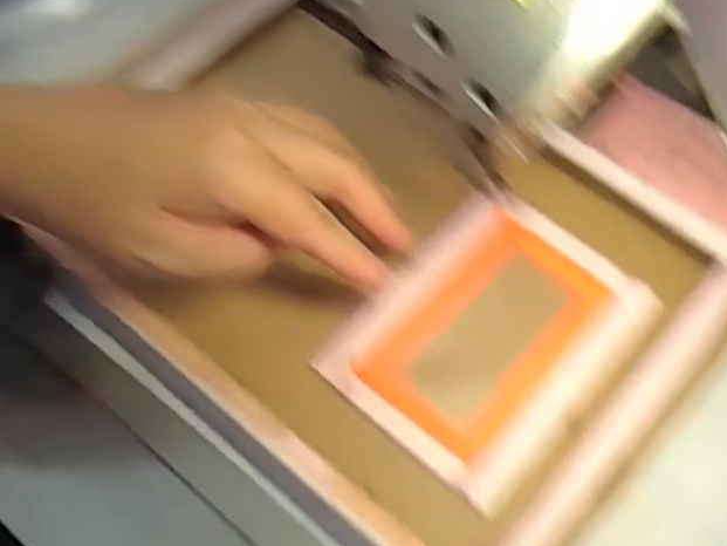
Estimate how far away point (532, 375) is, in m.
0.35
